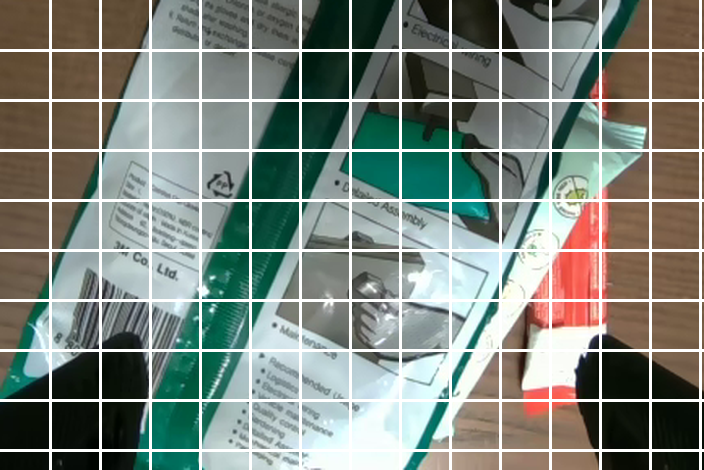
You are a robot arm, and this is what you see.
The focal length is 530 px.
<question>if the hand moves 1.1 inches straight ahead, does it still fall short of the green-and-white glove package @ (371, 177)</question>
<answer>Yep</answer>
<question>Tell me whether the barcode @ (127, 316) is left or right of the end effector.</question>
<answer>left</answer>
